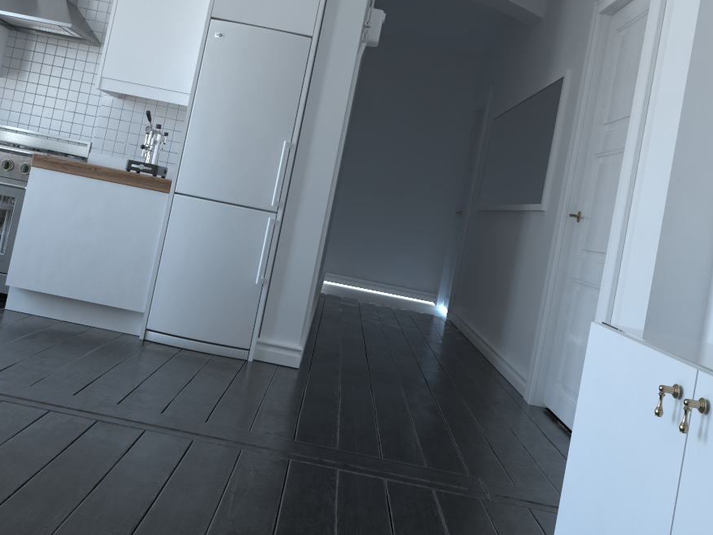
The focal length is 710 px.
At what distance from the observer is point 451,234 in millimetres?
8449

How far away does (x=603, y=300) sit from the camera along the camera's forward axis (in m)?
3.42

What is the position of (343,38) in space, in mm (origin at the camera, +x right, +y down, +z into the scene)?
(-72, -1285, 3886)

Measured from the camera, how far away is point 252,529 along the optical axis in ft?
6.73

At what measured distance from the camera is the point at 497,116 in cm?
676

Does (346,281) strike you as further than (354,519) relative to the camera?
Yes

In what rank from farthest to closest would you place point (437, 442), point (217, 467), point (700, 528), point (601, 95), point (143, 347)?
1. point (601, 95)
2. point (143, 347)
3. point (437, 442)
4. point (217, 467)
5. point (700, 528)

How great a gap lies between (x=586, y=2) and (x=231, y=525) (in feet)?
12.9

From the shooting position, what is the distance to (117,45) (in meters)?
4.11

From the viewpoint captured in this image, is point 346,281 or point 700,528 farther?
point 346,281

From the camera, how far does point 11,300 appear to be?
3977mm

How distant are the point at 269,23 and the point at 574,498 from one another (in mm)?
2863

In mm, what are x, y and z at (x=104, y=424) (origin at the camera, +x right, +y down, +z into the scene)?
(-888, 548, 2591)

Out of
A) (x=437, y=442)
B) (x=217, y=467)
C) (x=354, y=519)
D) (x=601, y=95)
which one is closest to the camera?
(x=354, y=519)

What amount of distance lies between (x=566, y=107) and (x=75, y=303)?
3241mm

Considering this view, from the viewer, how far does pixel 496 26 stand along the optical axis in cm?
725

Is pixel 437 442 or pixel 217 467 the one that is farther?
pixel 437 442

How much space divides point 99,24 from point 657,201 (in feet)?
12.3

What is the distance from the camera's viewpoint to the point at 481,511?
8.33 feet

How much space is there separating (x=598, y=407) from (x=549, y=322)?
95.8 inches

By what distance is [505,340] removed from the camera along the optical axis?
519 centimetres

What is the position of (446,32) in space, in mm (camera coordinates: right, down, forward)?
(1026, -2656, 7852)

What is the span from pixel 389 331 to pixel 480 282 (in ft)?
3.29
